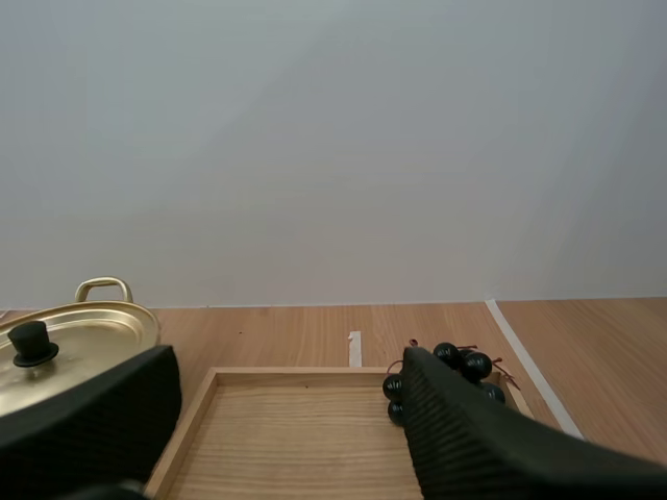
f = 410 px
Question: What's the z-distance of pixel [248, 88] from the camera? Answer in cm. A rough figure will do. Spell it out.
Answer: forty-one centimetres

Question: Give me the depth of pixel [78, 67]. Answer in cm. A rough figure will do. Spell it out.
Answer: forty centimetres

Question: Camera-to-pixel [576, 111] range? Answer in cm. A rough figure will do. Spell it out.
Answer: forty-one centimetres

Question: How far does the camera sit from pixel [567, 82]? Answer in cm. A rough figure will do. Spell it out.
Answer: forty centimetres

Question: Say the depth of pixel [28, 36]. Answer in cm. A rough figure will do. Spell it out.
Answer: thirty-nine centimetres

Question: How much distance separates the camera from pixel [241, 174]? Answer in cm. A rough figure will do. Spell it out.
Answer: forty-four centimetres

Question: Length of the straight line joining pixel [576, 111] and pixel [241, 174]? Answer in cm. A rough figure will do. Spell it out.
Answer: thirty-five centimetres

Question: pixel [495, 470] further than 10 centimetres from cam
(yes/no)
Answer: no

